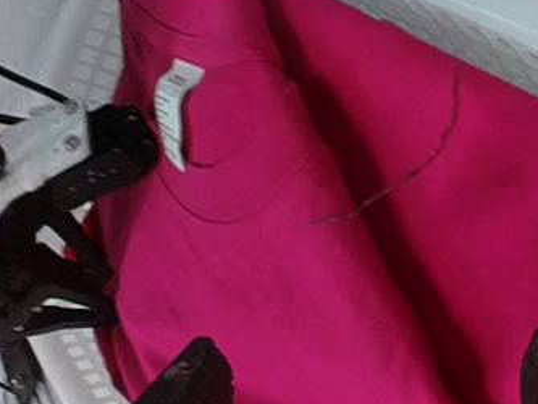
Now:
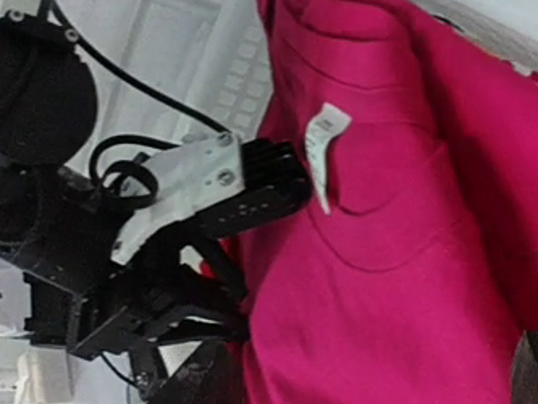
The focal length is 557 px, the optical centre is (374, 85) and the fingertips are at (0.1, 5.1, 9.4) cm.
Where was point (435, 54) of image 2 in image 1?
out of view
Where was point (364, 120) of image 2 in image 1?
[215, 68]
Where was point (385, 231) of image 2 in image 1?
[242, 176]
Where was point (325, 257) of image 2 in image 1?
[182, 219]
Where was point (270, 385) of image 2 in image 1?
[144, 363]
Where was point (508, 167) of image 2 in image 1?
[360, 107]
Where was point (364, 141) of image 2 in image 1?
[216, 88]
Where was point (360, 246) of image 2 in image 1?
[216, 198]
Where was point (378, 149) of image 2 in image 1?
[231, 93]
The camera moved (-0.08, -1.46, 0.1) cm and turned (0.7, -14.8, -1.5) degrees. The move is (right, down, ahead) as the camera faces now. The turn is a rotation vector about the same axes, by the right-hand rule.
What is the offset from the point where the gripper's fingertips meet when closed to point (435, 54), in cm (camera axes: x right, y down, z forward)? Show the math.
Same point in image 1: out of view, so can't triangulate
Estimated depth: about 18.2 cm
Right of the camera = (x - centre x) * depth / focal length = (435 - 374) * 18.2 / 557 = 2.0 cm
Down from the camera = (y - centre y) * depth / focal length = (54 - 85) * 18.2 / 557 = -1.0 cm
From the fingertips = (right, down, depth) - fingertips = (2.0, -1.0, 18.2) - (0.1, 5.1, 9.4) = (1.9, -6.1, 8.8) cm
If I closed now, would that point be between the fingertips? no
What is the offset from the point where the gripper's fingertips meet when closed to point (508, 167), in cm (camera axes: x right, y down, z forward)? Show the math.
Same point in image 1: (360, 107)
Lens distortion: small
With the camera's turn undone = (360, 107) rotated by (-0.7, 14.8, 1.5) degrees = (506, 116)
Disparity in y = 116 - 167 = -51 px
Pixels from centre = 116 - 85 = 31 px
Depth = (focal length * move down - pixels from centre * move ahead) / disparity = (557 * (-1.46) - 31 * 0.1) / (-51) = (-813.22 - 3.1) / (-51) = -816.32 / (-51) = 16.0 cm
Right of the camera = (x - centre x) * depth / focal length = (508 - 374) * 16.0 / 557 = 3.8 cm
Down from the camera = (y - centre y) * depth / focal length = (167 - 85) * 16.0 / 557 = 2.4 cm
From the fingertips = (right, down, depth) - fingertips = (3.8, 2.4, 16.0) - (0.1, 5.1, 9.4) = (3.7, -2.7, 6.6) cm
If I closed now, would that point be between the fingertips? no
